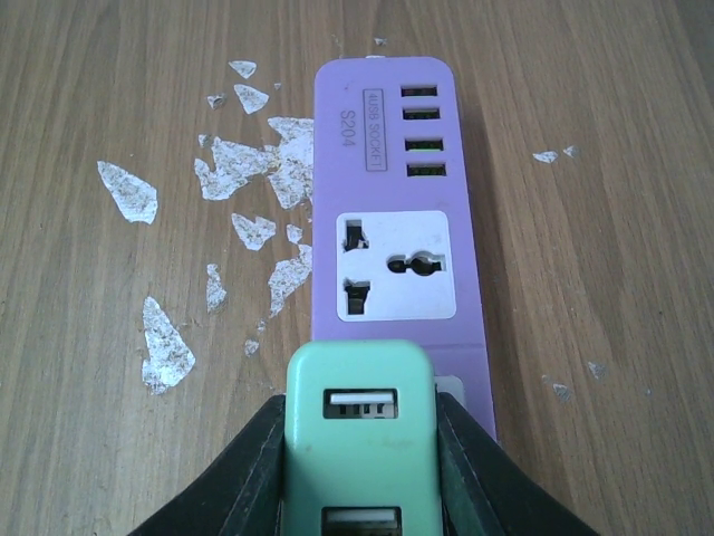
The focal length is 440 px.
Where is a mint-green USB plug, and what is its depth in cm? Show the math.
Location: (360, 402)
Edges: (285, 438), (436, 438)
Apparent size = 436 - 285 = 151 px
Real size ≈ 2.5 cm
Depth = focal length · real size / apparent size = 440 · 2.5 / 151 = 7.3 cm
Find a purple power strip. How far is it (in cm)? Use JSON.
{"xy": [368, 99], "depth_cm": 14.6}
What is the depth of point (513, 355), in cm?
14.9
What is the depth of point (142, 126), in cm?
18.1
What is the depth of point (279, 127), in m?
0.180
